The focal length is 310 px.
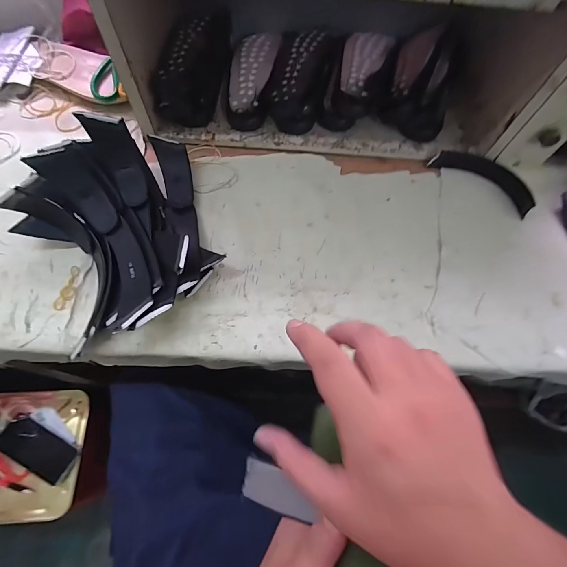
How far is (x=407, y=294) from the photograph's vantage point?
44.1 centimetres

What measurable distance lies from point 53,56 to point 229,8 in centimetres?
33.2

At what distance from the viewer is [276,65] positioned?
0.572 meters

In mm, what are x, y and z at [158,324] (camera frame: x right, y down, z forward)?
(-163, 54, 405)

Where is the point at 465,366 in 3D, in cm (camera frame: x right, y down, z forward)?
(24.0, 10.9, 41.4)

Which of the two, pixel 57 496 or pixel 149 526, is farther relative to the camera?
pixel 57 496

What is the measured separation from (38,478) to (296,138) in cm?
83.4

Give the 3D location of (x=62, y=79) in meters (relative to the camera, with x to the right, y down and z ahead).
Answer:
(-0.388, -0.357, 0.548)

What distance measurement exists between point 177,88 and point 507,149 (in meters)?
0.538

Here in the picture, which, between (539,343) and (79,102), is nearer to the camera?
(539,343)

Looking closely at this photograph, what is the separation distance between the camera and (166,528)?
37.0 centimetres

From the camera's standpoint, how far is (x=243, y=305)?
423 millimetres

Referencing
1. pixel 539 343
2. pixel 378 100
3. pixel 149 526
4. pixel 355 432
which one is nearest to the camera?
pixel 355 432

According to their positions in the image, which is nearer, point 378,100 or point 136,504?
point 136,504

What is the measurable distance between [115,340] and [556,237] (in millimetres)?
668

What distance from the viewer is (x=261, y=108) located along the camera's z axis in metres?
0.520

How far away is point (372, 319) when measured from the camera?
0.425 meters

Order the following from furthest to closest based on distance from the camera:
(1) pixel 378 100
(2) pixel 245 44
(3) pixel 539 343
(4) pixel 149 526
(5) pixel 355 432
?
1. (2) pixel 245 44
2. (1) pixel 378 100
3. (3) pixel 539 343
4. (4) pixel 149 526
5. (5) pixel 355 432

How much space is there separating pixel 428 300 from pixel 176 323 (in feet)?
1.138

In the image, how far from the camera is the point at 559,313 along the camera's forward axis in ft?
1.452

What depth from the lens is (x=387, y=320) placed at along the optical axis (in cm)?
42.6

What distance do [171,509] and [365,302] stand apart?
1.185 feet

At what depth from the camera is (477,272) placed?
1.536 feet
